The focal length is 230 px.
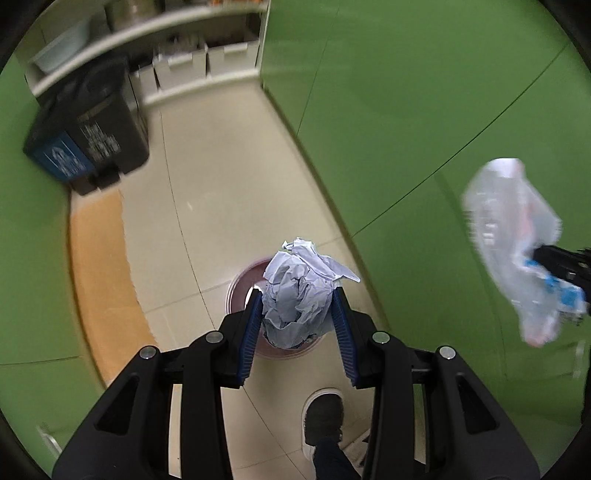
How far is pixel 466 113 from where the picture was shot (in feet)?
0.68

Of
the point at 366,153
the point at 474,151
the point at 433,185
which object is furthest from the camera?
the point at 366,153

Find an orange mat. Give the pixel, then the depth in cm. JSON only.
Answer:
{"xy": [99, 258], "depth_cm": 54.4}

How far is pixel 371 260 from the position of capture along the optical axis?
1.950 feet

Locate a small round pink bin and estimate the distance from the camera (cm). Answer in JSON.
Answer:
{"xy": [240, 288], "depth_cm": 44.3}

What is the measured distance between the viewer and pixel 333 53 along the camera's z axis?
0.39 m

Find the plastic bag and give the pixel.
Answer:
(517, 236)

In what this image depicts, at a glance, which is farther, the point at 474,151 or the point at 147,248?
the point at 147,248

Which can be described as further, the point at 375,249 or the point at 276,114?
the point at 276,114

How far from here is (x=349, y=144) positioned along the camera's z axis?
0.50 meters

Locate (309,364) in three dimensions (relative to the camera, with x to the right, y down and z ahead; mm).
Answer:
(43, 362, 582)

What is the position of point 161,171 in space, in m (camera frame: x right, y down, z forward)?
(-0.468, -0.240, 0.673)

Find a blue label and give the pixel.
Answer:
(62,157)

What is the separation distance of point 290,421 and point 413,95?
2.759 ft

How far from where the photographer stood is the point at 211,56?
24.63 inches

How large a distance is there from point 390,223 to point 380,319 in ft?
1.13

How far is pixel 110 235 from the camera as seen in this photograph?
1.883 feet

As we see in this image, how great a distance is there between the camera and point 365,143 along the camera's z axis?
1.457ft

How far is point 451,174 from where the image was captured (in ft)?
0.92

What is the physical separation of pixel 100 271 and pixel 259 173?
2.112 ft

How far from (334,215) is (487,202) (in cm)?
52.5
